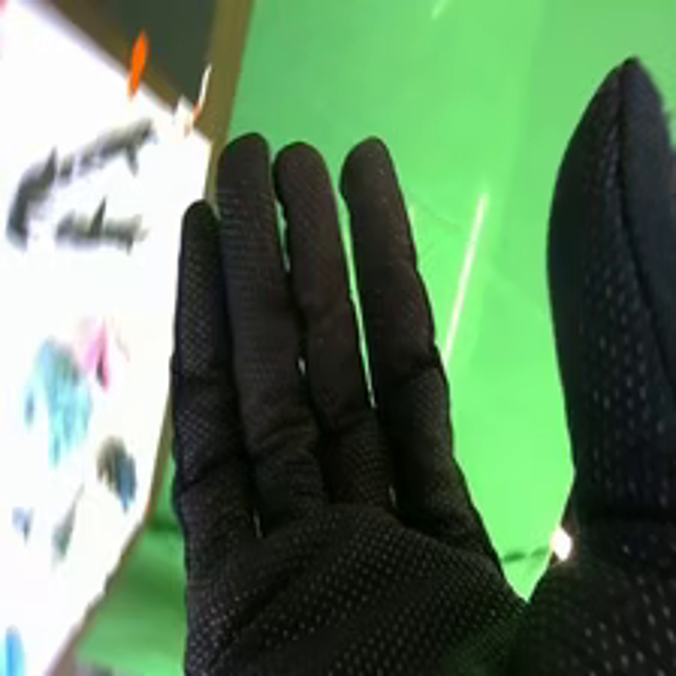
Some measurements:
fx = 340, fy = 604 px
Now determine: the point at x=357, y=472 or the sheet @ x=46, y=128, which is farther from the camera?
I think the sheet @ x=46, y=128.
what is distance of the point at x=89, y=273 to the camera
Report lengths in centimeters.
The point at x=89, y=273 sits about 26.6 centimeters away.
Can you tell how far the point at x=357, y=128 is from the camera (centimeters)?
It's about 58.5 centimeters away.
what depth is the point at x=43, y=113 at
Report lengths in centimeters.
19.7 centimeters.
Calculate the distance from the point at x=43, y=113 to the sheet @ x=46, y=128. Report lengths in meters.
Straight line: 0.005 meters.
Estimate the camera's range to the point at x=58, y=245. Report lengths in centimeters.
22.9 centimeters.
